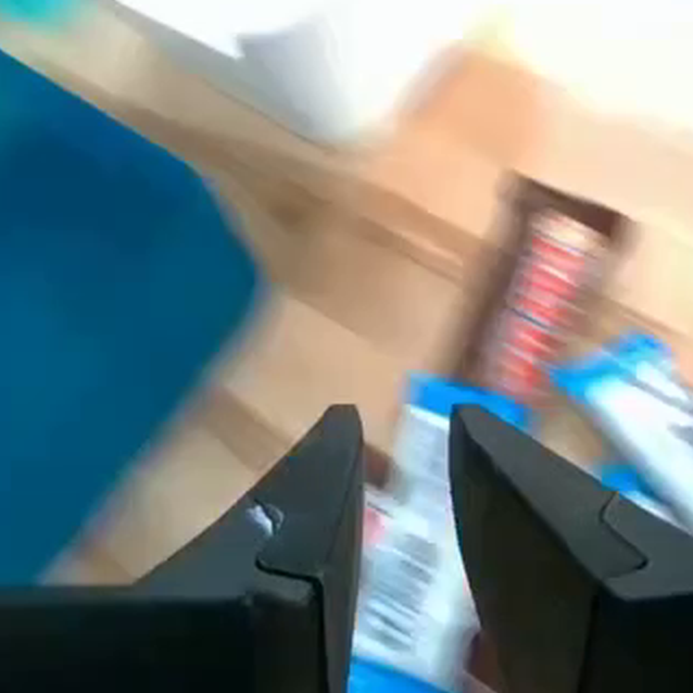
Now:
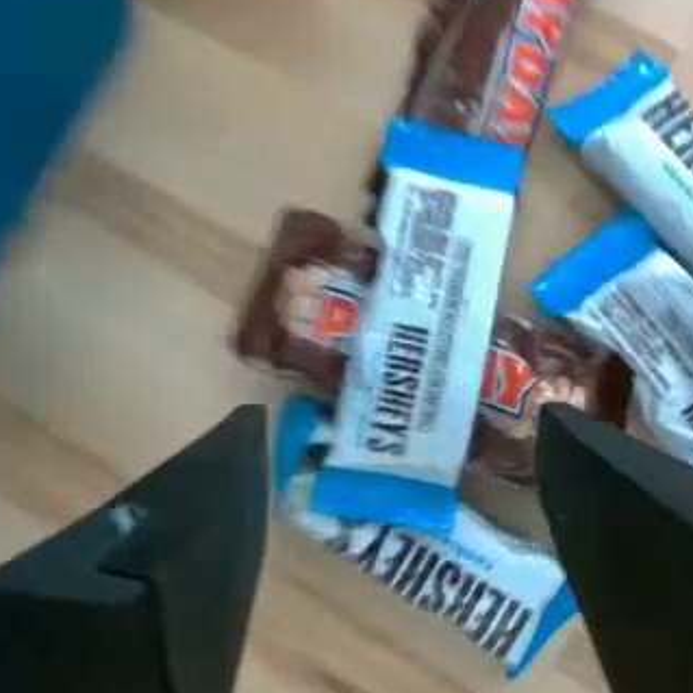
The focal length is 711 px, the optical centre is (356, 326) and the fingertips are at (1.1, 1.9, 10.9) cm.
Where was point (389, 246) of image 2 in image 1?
[406, 470]
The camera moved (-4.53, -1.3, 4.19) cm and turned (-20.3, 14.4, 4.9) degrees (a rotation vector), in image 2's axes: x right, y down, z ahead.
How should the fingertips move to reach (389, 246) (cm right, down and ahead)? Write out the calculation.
In image 1: (406, 470)
Lens distortion: small
Without the rotation = (406, 470) rotated by (20.3, -14.4, -4.9) degrees = (226, 217)
Shift in x = 226 - 389 = -163 px
Pixels from centre = 226 - 356 = -130 px
Depth = (focal length * move right - pixels from centre * move ahead) / shift = (711 * (-4.53) - (-130) * 4.19) / (-163) = (-3220.83 - (-544.7)) / (-163) = -2676.13 / (-163) = 16.4 cm
Right of the camera = (x - centre x) * depth / focal length = (389 - 356) * 16.4 / 711 = 0.8 cm
Down from the camera = (y - centre y) * depth / focal length = (246 - 326) * 16.4 / 711 = -1.8 cm
From the fingertips = (right, down, depth) - fingertips = (0.8, -1.8, 16.4) - (1.1, 1.9, 10.9) = (-0.3, -3.7, 5.5) cm
If I closed now, would that point be between the fingertips? no
